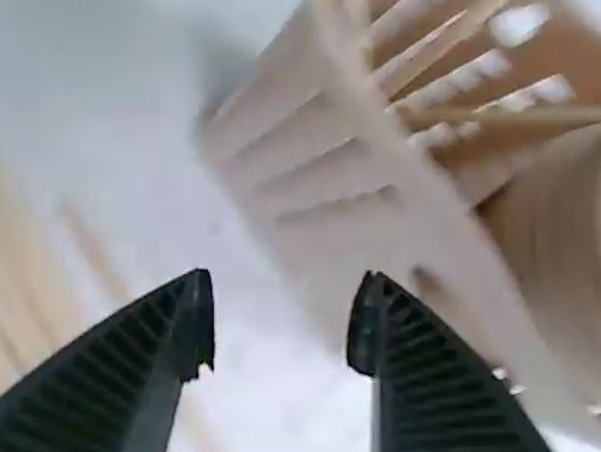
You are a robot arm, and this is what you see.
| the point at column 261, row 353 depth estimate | 305 millimeters |
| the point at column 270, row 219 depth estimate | 287 millimeters |
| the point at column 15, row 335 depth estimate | 272 millimeters |
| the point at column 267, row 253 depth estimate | 312 millimeters |
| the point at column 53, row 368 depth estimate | 99 millimeters |
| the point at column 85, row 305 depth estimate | 282 millimeters |
